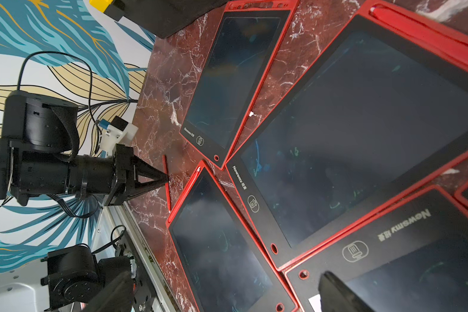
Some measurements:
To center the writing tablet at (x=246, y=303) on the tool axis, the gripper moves 24 mm right and 151 mm down.
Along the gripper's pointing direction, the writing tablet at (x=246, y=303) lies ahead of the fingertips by 82 mm.
